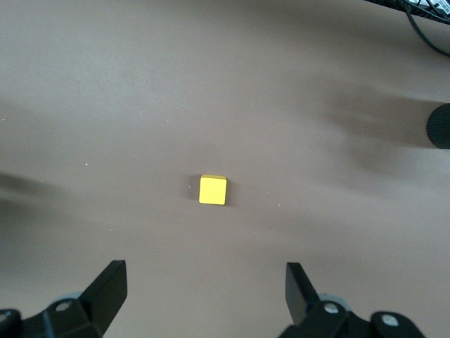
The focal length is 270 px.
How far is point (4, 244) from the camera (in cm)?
58.0
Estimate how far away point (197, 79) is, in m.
0.545
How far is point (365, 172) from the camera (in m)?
0.572
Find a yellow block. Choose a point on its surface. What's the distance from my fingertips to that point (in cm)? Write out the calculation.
Where the fingertips would meet: at (208, 269), depth ≈ 16.4 cm
Yellow block: at (213, 186), depth ≈ 51.9 cm
Forward = object depth - fingertip depth = 51.9 - 16.4 = 35.5 cm
Right of the fingertips ≈ -1.5 cm
Down from the fingertips ≈ -2.9 cm
Distance = sqrt(forward^2 + right^2 + down^2) = sqrt(35.5^2 + (-1.5)^2 + (-2.9)^2) = 35.6 cm
